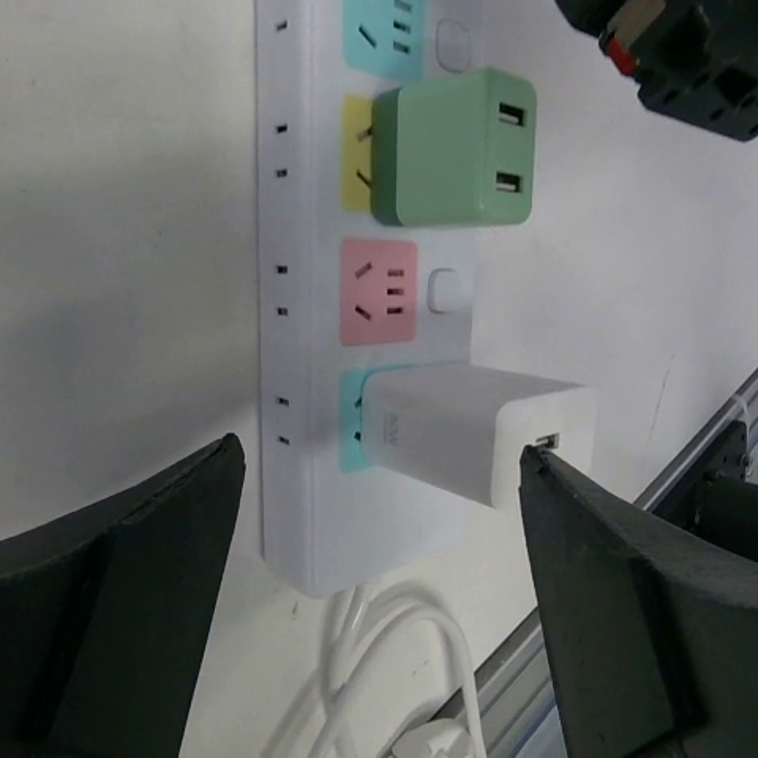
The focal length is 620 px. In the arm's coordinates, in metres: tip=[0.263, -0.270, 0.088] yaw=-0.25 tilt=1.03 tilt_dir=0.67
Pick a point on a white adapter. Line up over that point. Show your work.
White adapter: at (449, 425)
Where the gripper would land: (223, 413)
Error right in the picture: about 0.035 m
Error up in the picture: about 0.002 m
Picture right, in the arm's axes = (cos(yaw), sin(yaw)) = (cos(-0.25), sin(-0.25)) = (0.969, -0.247)
Picture up, in the arm's axes = (-sin(yaw), cos(yaw)) = (0.247, 0.969)
Move = error right * picture right + error up * picture up = 0.035 * (0.969, -0.247) + 0.002 * (0.247, 0.969) = (0.034, -0.007) m
Target = tip + move = (0.263, -0.270) + (0.034, -0.007) = (0.297, -0.277) m
Length of the move = sqrt(0.034^2 + (-0.007)^2) = 0.035 m
Lined up to begin with (within 0.02 m)? 0.035 >= 0.02, so no
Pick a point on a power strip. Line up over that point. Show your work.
Power strip: at (362, 299)
Where the gripper would land: (223, 413)
Error right in the picture: about 0.033 m
Error up in the picture: about 0.037 m
Picture right, in the arm's axes = (cos(yaw), sin(yaw)) = (cos(-0.25), sin(-0.25)) = (0.969, -0.247)
Picture up, in the arm's axes = (-sin(yaw), cos(yaw)) = (0.247, 0.969)
Move = error right * picture right + error up * picture up = 0.033 * (0.969, -0.247) + 0.037 * (0.247, 0.969) = (0.041, 0.028) m
Target = tip + move = (0.263, -0.270) + (0.041, 0.028) = (0.304, -0.242) m
Length of the move = sqrt(0.041^2 + 0.028^2) = 0.050 m
Lined up to begin with (within 0.02 m)? 0.050 >= 0.02, so no
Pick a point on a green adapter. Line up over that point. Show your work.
Green adapter: at (454, 146)
Where the gripper would land: (223, 413)
Error right in the picture: about 0.035 m
Error up in the picture: about 0.079 m
Picture right, in the arm's axes = (cos(yaw), sin(yaw)) = (cos(-0.25), sin(-0.25)) = (0.969, -0.247)
Picture up, in the arm's axes = (-sin(yaw), cos(yaw)) = (0.247, 0.969)
Move = error right * picture right + error up * picture up = 0.035 * (0.969, -0.247) + 0.079 * (0.247, 0.969) = (0.053, 0.068) m
Target = tip + move = (0.263, -0.270) + (0.053, 0.068) = (0.316, -0.202) m
Length of the move = sqrt(0.053^2 + 0.068^2) = 0.086 m
Lined up to begin with (within 0.02 m)? 0.086 >= 0.02, so no
